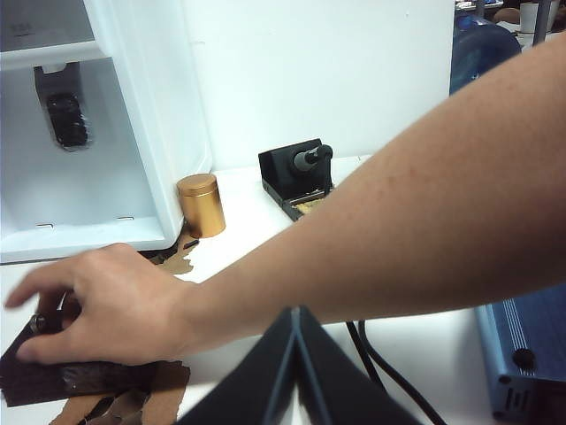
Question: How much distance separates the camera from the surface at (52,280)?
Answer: Estimated at 0.255 m.

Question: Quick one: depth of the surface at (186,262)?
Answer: About 0.422 m from the camera.

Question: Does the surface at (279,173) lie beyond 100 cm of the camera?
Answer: Nope

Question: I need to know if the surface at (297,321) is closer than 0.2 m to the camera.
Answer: Yep

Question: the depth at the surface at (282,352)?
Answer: About 0.073 m from the camera.

